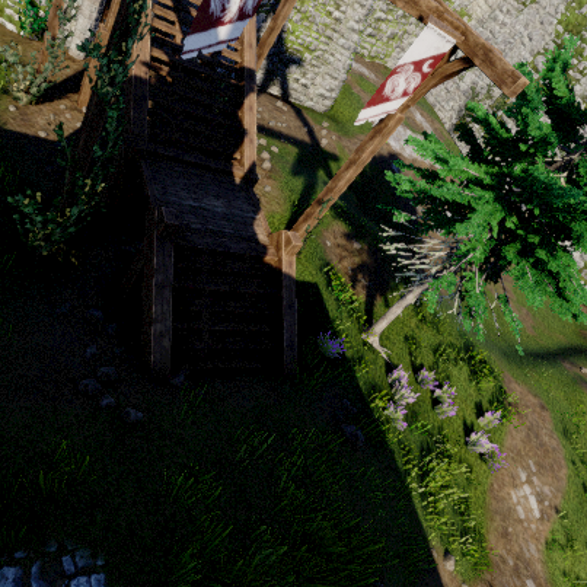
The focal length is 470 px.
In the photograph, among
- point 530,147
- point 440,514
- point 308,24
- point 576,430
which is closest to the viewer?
point 530,147

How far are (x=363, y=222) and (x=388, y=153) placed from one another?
27.8 ft

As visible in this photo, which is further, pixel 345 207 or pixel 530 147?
pixel 345 207

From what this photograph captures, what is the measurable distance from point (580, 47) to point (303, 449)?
31.2 meters

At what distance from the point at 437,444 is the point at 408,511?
2967 mm

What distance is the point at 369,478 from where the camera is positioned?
9327 millimetres

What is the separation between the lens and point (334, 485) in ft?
25.9

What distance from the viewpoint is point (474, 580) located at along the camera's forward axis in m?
11.0

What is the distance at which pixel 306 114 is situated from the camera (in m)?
21.6

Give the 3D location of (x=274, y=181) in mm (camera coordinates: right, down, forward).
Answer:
(-683, -3614, 14927)

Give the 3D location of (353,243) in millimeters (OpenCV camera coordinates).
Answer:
(1953, -1708, 16222)

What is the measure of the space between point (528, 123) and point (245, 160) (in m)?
6.24

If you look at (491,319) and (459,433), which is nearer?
(459,433)

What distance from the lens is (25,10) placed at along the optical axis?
13.6 metres

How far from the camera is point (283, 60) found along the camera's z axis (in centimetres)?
2111

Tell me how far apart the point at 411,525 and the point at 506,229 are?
21.6 ft

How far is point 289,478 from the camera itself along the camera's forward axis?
7602mm

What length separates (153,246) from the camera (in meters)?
8.40

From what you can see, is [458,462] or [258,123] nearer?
[458,462]

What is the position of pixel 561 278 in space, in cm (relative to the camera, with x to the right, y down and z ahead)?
(533, -30, 998)

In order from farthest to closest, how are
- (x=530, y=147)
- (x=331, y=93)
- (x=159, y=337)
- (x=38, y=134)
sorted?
(x=331, y=93)
(x=38, y=134)
(x=530, y=147)
(x=159, y=337)

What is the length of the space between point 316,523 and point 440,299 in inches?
265

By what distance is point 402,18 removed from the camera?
1252 inches
